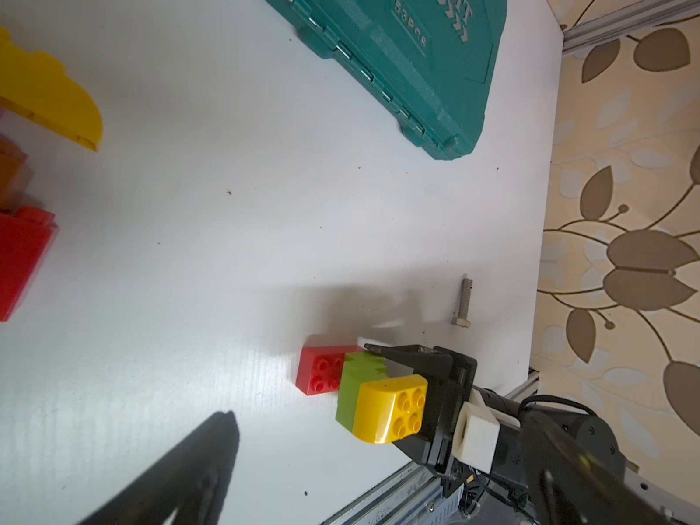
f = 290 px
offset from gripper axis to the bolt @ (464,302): right: 118 millimeters / down: 142 millimeters
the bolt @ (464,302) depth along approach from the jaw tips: 276 millimeters
